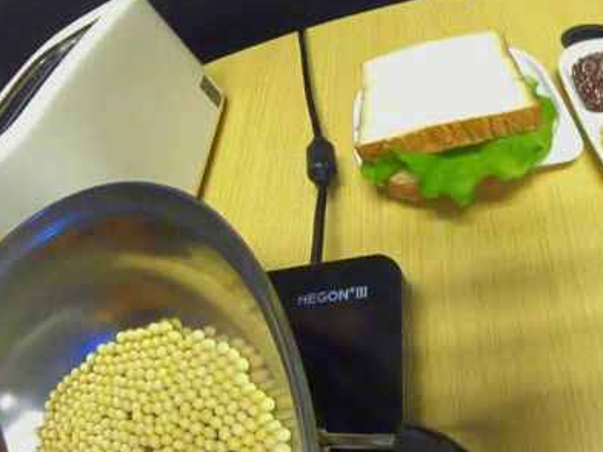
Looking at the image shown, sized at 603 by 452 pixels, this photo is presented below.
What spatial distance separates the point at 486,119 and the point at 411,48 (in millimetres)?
115

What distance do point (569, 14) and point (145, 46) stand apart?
0.351m

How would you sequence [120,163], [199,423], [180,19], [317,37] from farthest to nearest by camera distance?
[180,19] → [317,37] → [120,163] → [199,423]

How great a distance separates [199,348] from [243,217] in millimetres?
158

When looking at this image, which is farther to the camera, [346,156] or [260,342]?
[346,156]

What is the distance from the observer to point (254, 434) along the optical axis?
0.177m

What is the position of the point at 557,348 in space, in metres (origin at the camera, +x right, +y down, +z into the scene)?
(0.115, 0.061, 0.196)

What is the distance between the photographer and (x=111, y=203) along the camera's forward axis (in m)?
0.210

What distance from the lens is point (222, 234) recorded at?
0.516 ft

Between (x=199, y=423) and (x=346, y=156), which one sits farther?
(x=346, y=156)

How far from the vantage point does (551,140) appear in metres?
0.232

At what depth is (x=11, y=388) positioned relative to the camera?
243 mm

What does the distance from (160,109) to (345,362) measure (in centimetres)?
27.0

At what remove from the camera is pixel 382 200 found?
0.301 meters

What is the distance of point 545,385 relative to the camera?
188 mm

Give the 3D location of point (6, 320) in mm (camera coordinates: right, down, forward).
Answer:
(-171, 53, 242)

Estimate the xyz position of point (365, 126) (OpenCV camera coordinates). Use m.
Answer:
(0.036, -0.066, 0.282)

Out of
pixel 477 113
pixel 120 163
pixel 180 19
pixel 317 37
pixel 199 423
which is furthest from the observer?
pixel 180 19

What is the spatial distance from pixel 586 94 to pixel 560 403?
216 millimetres

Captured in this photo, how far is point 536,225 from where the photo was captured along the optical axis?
0.240 metres

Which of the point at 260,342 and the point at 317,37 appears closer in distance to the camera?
the point at 260,342

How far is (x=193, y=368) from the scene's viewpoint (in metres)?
0.212

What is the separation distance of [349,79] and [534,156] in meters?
0.215
